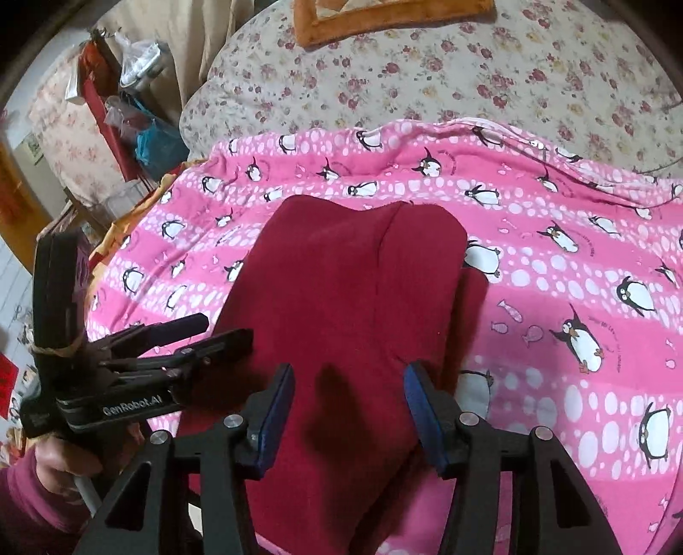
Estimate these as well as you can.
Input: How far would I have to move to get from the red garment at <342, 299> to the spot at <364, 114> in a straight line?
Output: roughly 40.3 cm
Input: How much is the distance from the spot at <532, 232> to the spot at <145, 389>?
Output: roughly 35.5 cm
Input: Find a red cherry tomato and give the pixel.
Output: not in frame
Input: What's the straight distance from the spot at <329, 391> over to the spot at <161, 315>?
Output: roughly 33.0 cm
